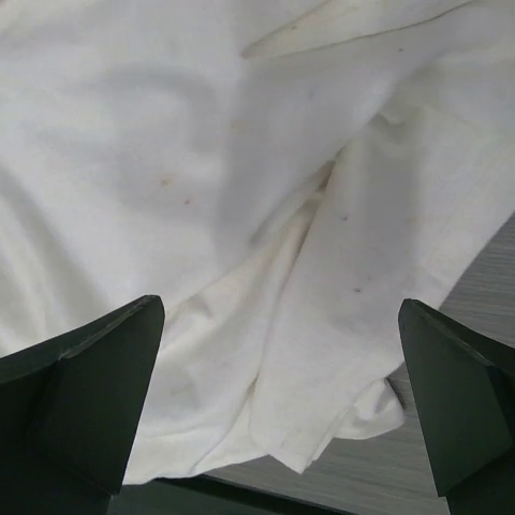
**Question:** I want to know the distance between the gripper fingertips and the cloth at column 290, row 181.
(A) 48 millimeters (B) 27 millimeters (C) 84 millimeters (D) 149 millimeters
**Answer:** C

